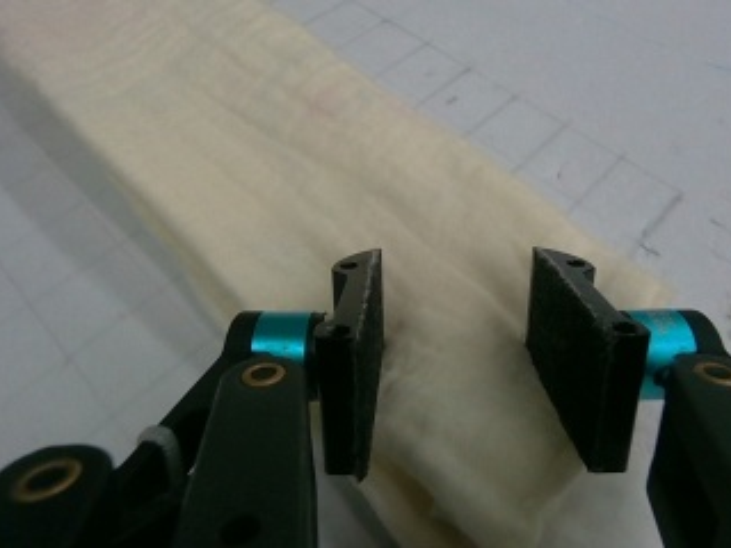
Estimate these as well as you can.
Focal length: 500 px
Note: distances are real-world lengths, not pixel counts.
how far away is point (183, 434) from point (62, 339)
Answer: 71 mm
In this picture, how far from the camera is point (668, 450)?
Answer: 63 mm
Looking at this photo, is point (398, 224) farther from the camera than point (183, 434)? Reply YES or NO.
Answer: YES
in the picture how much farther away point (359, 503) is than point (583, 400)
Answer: 25 mm
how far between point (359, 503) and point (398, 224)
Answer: 67 mm
